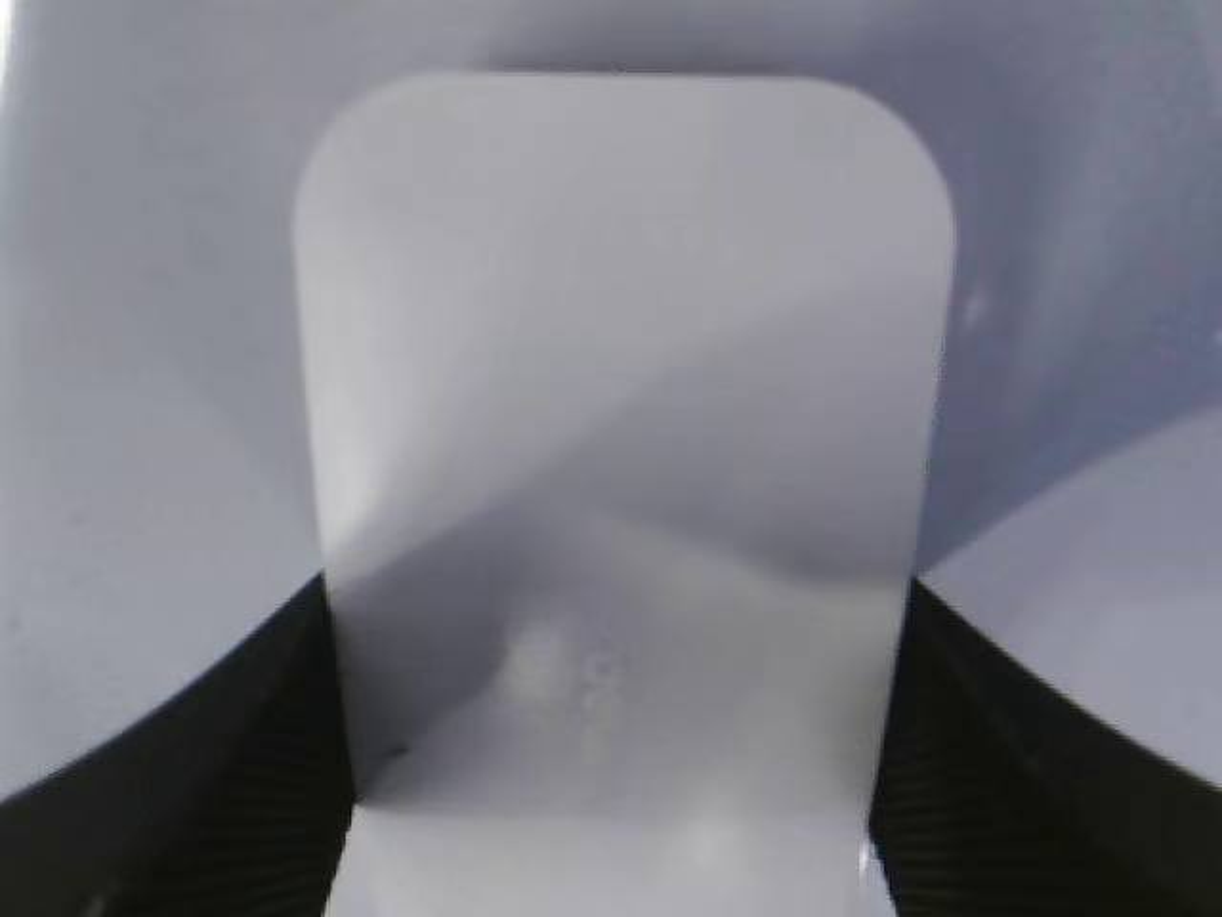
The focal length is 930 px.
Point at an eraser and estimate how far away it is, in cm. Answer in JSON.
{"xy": [621, 383], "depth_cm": 9.3}
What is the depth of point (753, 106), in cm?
8.4
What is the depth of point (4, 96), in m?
0.11
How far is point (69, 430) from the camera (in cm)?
12.6
